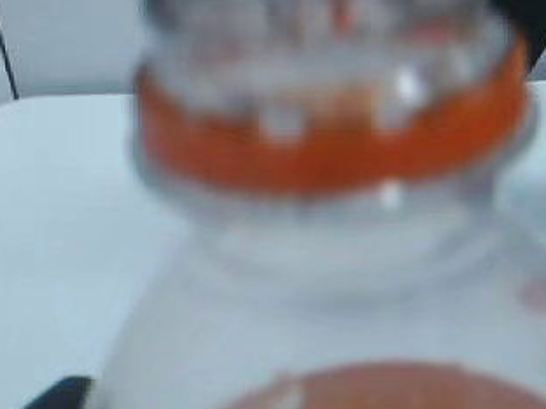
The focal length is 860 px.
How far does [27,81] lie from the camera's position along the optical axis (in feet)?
2.47

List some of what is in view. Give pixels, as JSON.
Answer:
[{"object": "orange neck ring", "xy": [336, 142]}]

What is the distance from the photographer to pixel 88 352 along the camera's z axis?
15.49 inches

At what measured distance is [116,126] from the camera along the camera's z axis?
632mm

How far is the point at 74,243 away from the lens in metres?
0.48

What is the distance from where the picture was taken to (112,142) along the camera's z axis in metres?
0.60
